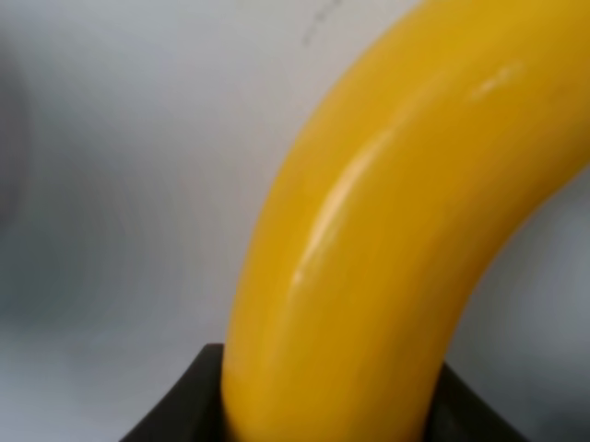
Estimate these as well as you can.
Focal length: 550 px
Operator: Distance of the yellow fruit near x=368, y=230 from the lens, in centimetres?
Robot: About 7.0 centimetres.
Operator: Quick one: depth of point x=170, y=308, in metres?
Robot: About 0.126 metres.
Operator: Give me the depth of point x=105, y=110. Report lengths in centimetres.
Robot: 11.1 centimetres from the camera.
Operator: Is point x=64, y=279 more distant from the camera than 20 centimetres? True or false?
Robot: False.
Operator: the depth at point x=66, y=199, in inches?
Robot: The camera is 4.6 inches from point x=66, y=199.
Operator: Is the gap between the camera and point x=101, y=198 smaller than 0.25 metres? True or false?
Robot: True.
